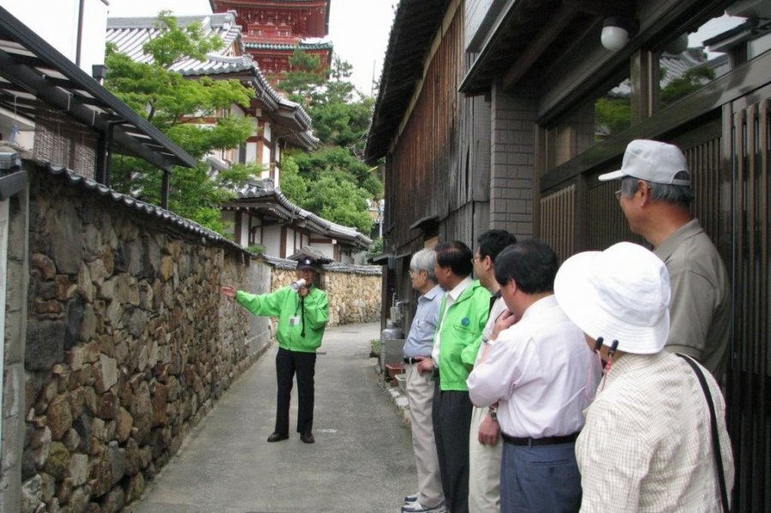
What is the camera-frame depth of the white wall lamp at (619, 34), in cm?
391.0
